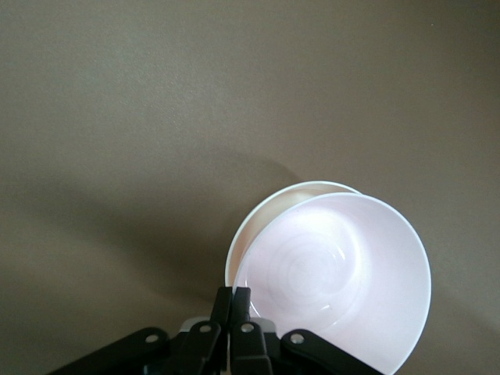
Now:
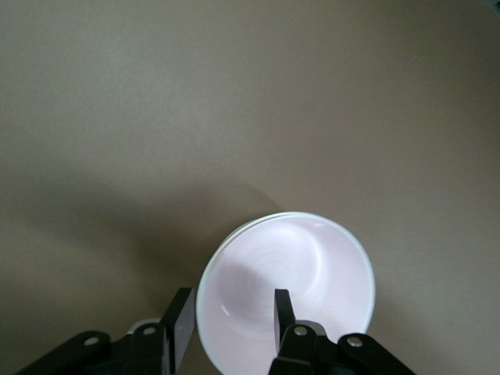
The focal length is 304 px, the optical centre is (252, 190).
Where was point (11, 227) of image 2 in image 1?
[35, 207]
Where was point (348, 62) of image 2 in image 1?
[364, 28]
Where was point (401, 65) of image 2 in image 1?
[420, 28]
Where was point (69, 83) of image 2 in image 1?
[85, 60]
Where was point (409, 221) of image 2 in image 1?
[433, 191]
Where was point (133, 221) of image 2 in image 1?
[154, 198]
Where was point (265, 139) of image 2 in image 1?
[282, 111]
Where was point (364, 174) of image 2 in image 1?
[384, 144]
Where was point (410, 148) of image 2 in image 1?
[431, 116]
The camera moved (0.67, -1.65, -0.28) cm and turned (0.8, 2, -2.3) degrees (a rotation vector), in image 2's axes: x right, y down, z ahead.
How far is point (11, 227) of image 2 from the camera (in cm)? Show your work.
Same point in image 1: (35, 207)
Lens distortion: small
Without the rotation = (35, 207) rotated by (-0.8, -2, 2.3) degrees = (18, 203)
Parallax in y = 203 − 227 = -24 px
Pixels from centre = 203 − 190 = 13 px
Depth = (focal length × move down − pixels from centre × move ahead) ÷ parallax = (304 × (-1.65) − 13 × (-0.28)) ÷ (-24) = (-501.6 − (-3.64)) ÷ (-24) = -497.96 ÷ (-24) = 20.7 cm
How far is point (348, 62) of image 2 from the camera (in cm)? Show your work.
Same point in image 1: (364, 28)
Lens distortion: small
Without the rotation = (364, 28) rotated by (-0.8, -2, 2.3) degrees = (358, 40)
Parallax in y = 40 − 62 = -22 px
Pixels from centre = 40 − 190 = -150 px
Depth = (focal length × move down − pixels from centre × move ahead) ÷ parallax = (304 × (-1.65) − (-150) × (-0.28)) ÷ (-22) = (-501.6 − 42) ÷ (-22) = -543.6 ÷ (-22) = 24.7 cm
